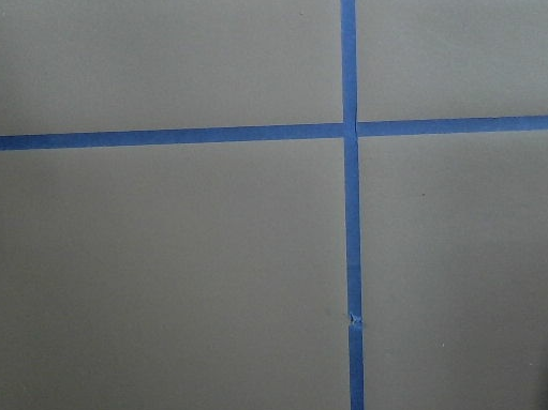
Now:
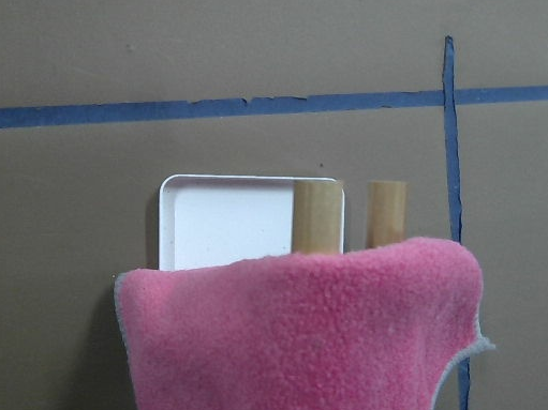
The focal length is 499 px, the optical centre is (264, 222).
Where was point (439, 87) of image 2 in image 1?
out of view
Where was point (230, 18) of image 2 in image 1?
out of view
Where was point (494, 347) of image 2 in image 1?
out of view
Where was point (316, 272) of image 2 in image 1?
out of view
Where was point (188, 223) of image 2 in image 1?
out of view
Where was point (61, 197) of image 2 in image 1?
out of view
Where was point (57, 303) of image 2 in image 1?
out of view
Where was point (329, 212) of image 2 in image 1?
out of view
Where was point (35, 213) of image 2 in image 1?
out of view
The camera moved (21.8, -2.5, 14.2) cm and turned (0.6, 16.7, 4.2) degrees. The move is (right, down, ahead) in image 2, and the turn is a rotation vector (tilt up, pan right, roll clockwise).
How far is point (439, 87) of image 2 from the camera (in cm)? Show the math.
Match in image 1: out of view, so can't triangulate
Depth ≈ 31.6 cm
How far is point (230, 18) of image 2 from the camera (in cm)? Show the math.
Match in image 1: out of view, so can't triangulate
Depth ≈ 27.4 cm
